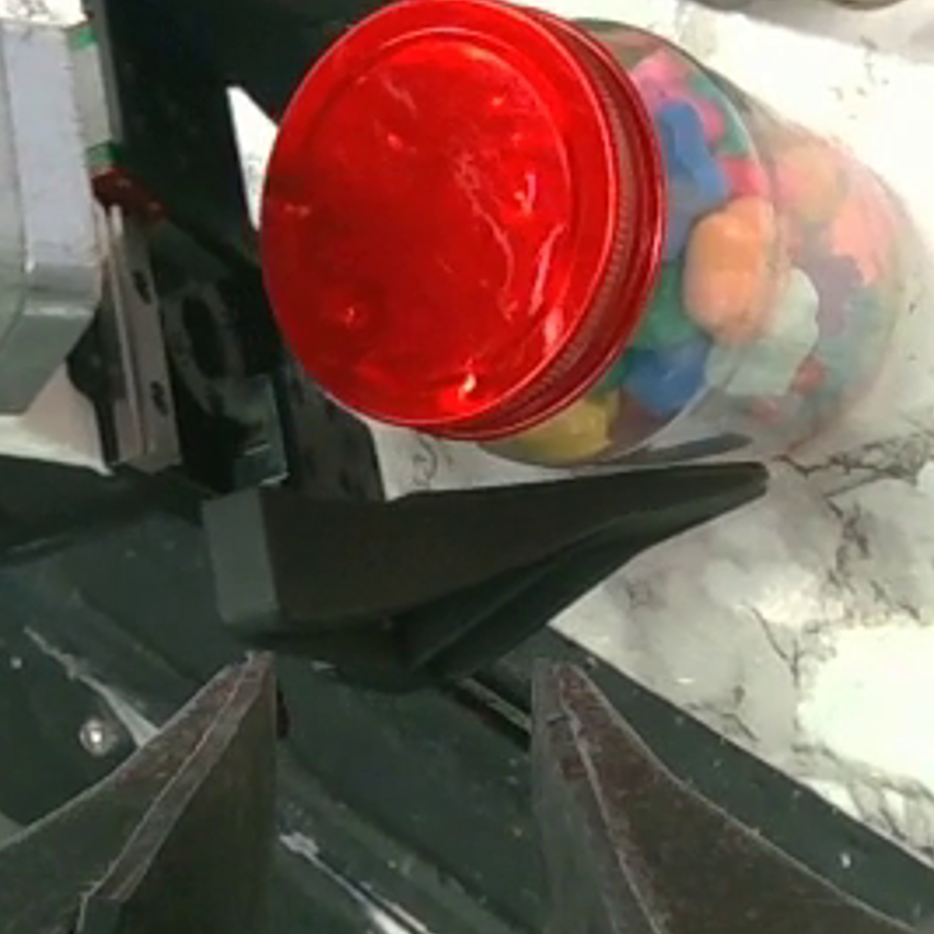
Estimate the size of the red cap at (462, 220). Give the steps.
Physical span ≈ 5.9 cm
Endpoints: (414, 428), (512, 6)
Apparent span = sqrt((512 - 414)^2 + (428 - 6)^2) = 433 px
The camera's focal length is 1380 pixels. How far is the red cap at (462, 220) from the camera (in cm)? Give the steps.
Depth = focal length * physical span / apparent span = 1380 * 5.9 / 433 = 18.8 cm
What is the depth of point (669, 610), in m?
0.318
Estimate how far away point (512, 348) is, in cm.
18.7
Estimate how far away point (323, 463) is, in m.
0.264
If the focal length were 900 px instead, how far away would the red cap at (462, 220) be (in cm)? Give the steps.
Depth = focal length * physical span / apparent span = 900 * 5.9 / 433 = 12.3 cm
